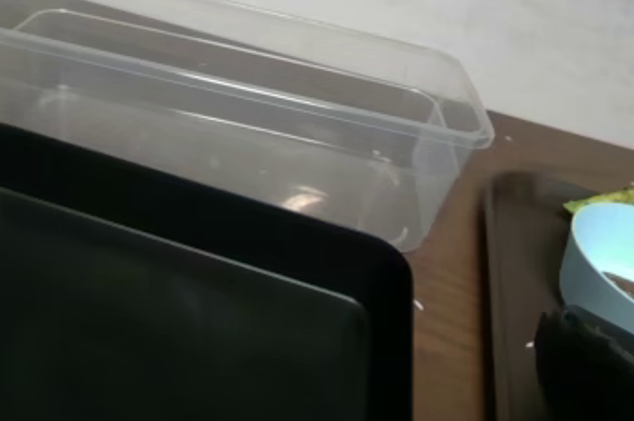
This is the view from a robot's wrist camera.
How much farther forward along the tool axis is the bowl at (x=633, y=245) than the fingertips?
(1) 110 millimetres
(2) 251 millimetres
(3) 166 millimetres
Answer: (2)
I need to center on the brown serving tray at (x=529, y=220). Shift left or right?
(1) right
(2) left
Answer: (1)
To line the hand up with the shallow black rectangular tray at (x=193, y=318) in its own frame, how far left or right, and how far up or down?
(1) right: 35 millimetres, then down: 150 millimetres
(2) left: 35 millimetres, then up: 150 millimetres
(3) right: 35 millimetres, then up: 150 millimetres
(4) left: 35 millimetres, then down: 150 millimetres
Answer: (4)
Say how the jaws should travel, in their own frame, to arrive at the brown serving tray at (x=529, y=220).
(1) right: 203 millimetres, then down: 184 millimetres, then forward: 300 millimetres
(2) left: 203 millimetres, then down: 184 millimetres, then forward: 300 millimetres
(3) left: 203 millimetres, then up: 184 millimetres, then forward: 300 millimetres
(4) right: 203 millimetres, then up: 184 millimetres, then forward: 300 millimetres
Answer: (1)
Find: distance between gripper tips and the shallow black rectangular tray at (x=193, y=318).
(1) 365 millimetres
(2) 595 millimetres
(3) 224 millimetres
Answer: (3)
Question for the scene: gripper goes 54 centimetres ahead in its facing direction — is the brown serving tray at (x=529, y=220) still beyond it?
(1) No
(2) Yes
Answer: (1)
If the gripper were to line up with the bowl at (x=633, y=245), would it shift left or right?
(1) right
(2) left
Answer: (1)
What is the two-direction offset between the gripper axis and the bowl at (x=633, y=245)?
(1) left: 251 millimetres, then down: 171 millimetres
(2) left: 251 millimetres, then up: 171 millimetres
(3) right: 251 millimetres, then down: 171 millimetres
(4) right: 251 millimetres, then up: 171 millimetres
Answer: (3)
